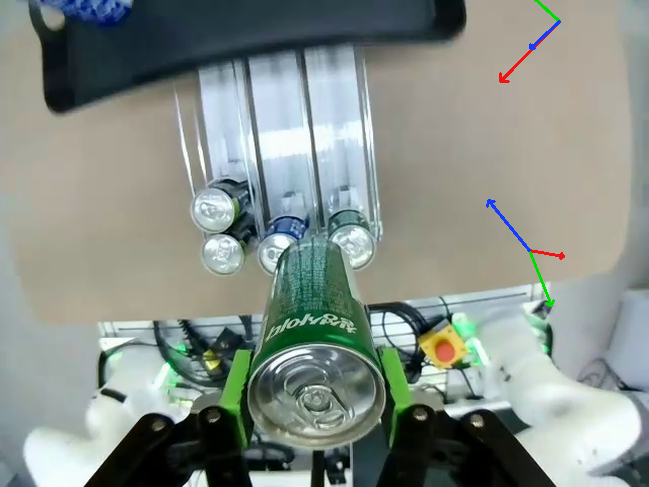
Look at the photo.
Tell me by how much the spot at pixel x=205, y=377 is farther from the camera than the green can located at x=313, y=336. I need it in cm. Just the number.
66.2
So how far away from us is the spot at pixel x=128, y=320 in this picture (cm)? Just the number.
59.4
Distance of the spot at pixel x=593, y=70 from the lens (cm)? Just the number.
42.8
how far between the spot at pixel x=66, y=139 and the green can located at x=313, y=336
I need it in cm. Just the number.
60.4
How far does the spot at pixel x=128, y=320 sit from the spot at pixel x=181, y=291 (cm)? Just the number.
13.4
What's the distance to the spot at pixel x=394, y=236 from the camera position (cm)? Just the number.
53.2
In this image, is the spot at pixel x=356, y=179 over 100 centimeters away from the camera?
nope
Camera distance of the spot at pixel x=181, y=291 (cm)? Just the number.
57.1
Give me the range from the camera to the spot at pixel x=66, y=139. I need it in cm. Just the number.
48.5
